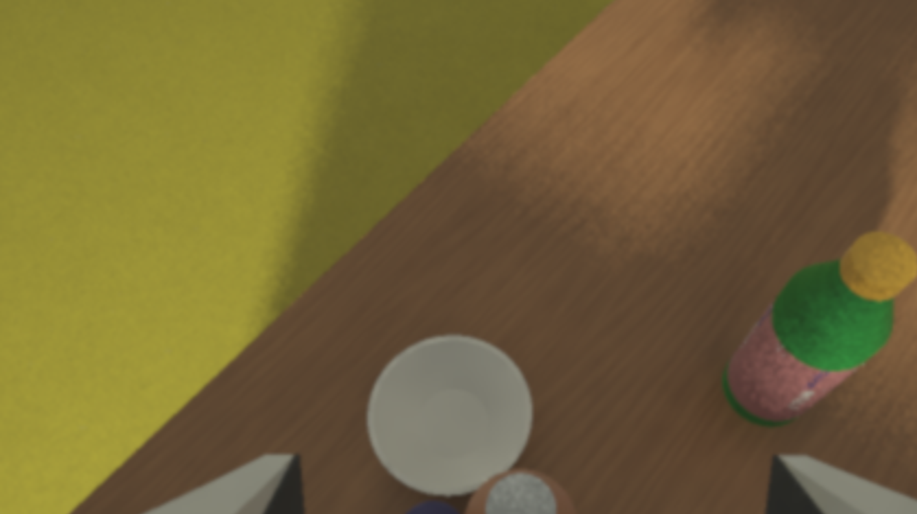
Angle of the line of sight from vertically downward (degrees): 30
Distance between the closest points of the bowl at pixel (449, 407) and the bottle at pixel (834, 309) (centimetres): 13.5
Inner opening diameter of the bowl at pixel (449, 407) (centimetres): 10.1
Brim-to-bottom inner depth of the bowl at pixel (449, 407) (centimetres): 2.7
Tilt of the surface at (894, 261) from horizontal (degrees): 0
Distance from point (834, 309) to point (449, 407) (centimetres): 25.3
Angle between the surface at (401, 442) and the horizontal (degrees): 42
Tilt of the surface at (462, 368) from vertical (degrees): 48
